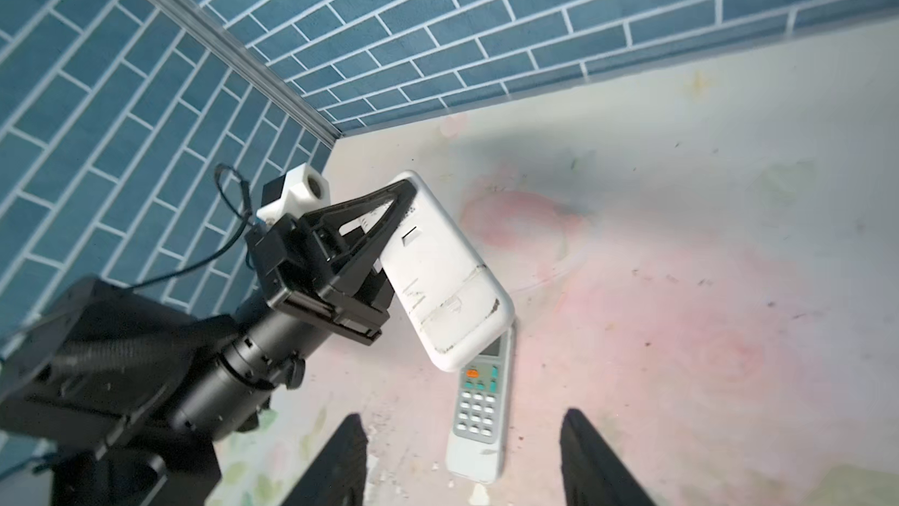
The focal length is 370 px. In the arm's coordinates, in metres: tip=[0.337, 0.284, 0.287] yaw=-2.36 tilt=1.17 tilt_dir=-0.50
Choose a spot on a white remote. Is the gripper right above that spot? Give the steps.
White remote: at (446, 285)
Spot straight below the gripper: (650, 472)
Offset right in the image ≈ -0.055 m
Offset up in the image ≈ 0.083 m
Image right, in the arm's axes = (cos(yaw), sin(yaw)) = (cos(-2.36), sin(-2.36)) = (-0.710, -0.704)
Image up, in the arm's axes = (-sin(yaw), cos(yaw)) = (0.704, -0.710)
Move = offset right * image right + offset up * image up = -0.055 * (-0.710, -0.704) + 0.083 * (0.704, -0.710) = (0.097, -0.020) m
Target = tip + move = (0.337, 0.284) + (0.097, -0.020) = (0.434, 0.264) m
Length of the move = sqrt(0.097^2 + (-0.020)^2) = 0.099 m
Lined up (within 0.02 m)? 0.099 >= 0.02, so no
